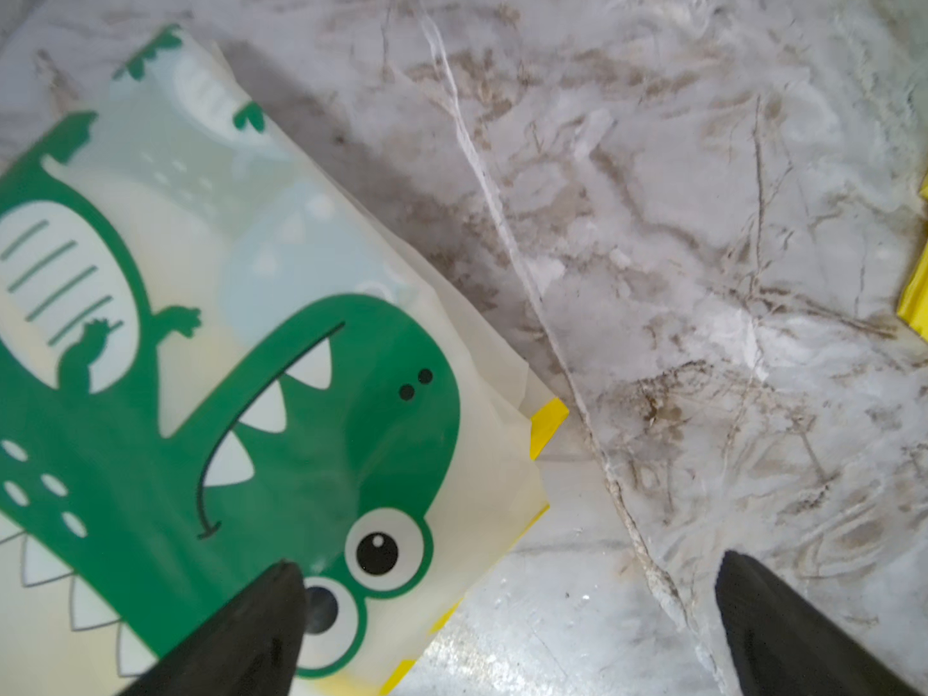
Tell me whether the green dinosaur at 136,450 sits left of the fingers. yes
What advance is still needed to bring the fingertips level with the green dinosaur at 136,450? 1.6 in or so.
